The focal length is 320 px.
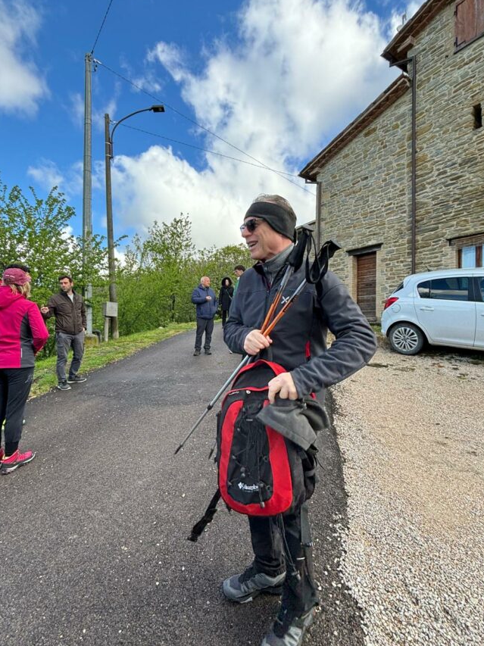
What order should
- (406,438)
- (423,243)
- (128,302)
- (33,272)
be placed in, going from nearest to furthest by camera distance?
(406,438), (33,272), (423,243), (128,302)

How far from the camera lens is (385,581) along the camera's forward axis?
1881 mm

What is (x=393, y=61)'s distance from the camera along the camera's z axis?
12373 mm

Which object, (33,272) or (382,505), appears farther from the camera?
(33,272)

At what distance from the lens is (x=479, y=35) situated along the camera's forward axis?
10.1 meters

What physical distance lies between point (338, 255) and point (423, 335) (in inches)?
289

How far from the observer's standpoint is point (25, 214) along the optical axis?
398 inches

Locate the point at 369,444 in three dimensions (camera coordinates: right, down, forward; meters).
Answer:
(1.39, 1.33, 3.65)

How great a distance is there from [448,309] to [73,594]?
7624 millimetres

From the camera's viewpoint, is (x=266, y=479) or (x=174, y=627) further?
(x=174, y=627)

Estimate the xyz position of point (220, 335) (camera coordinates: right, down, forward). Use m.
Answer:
(-0.87, 0.49, 12.47)

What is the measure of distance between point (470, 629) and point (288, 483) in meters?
1.23

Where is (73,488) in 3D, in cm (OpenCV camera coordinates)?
(-150, 148, 284)

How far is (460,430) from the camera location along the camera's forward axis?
13.1 ft

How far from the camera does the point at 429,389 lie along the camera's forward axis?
5.44 metres

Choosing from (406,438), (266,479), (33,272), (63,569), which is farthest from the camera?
(33,272)

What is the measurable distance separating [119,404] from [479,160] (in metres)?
12.3

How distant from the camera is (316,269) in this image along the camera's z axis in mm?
1444

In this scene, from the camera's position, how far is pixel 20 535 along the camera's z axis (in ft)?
7.46

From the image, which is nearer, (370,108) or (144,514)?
(144,514)

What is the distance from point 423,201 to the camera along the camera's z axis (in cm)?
1157

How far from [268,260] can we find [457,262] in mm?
11546

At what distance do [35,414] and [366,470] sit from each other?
14.5 feet
